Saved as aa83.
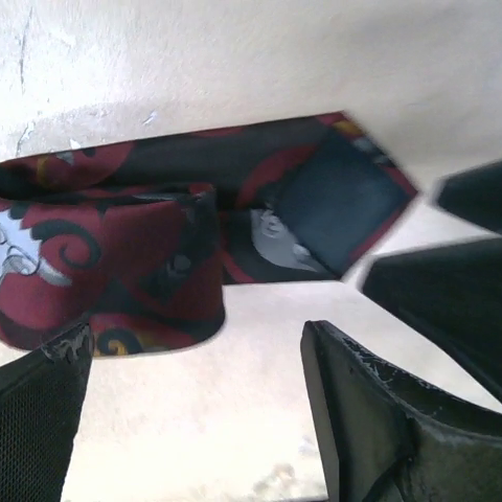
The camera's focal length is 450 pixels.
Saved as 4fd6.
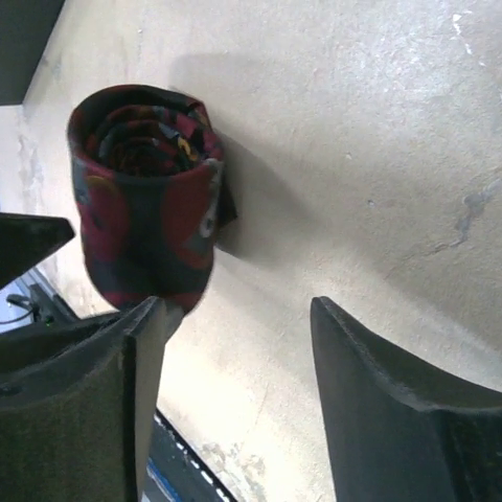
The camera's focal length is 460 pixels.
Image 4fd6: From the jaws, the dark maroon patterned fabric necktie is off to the left as seen in the photo.
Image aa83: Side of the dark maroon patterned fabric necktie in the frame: left.
